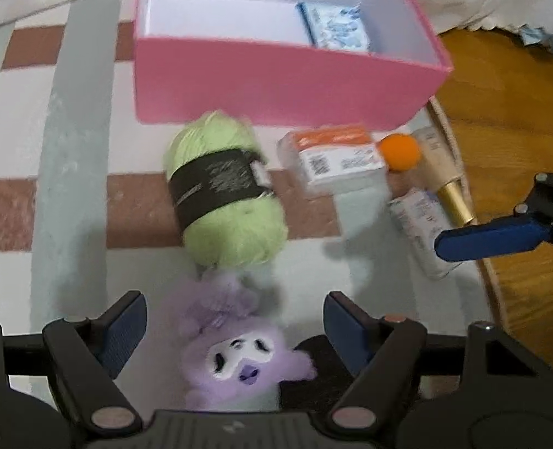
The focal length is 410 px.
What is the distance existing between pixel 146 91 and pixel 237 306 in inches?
7.45

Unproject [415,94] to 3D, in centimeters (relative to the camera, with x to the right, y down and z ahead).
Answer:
(13.6, -12.2, 36.5)

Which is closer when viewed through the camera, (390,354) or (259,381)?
(390,354)

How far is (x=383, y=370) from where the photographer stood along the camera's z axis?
7.9 centimetres

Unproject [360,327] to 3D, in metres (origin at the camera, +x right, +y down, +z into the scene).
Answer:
(0.025, 0.030, 0.114)

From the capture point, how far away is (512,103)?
1.804 feet

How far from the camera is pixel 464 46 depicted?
0.572 meters

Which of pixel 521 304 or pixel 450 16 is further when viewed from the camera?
pixel 450 16

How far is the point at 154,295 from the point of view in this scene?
30.2 cm

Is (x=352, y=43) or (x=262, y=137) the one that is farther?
(x=352, y=43)

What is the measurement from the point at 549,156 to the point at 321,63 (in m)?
0.447

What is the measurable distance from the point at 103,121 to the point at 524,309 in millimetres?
486

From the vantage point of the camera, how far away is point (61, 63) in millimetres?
359

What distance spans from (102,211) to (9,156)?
108mm

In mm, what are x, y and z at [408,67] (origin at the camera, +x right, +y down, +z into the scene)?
(118, -134, 328)

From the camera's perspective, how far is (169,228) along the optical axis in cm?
32.5

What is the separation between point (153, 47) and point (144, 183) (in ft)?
0.383

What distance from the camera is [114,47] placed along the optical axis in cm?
38.3

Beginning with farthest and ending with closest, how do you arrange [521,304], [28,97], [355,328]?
[521,304] > [28,97] > [355,328]

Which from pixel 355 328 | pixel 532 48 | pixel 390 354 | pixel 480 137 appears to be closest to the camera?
pixel 390 354

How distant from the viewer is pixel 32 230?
0.957 ft

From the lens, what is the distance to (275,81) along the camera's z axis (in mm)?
327

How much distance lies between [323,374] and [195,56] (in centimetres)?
26.6
